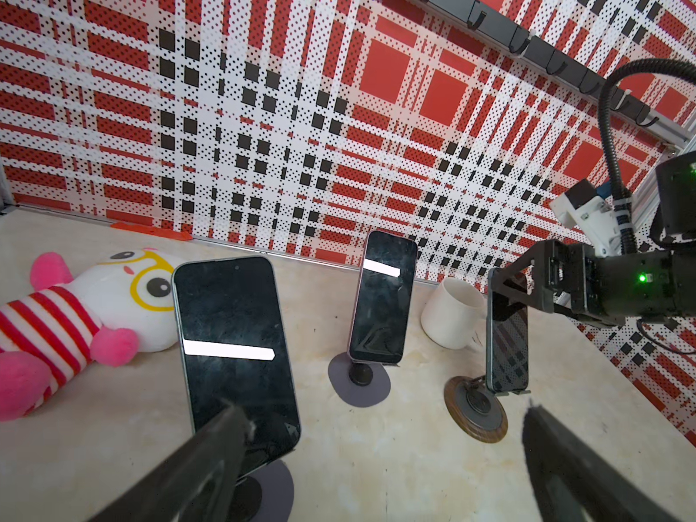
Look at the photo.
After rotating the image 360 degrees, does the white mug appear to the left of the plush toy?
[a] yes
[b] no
b
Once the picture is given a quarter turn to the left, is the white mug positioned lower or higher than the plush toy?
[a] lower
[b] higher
b
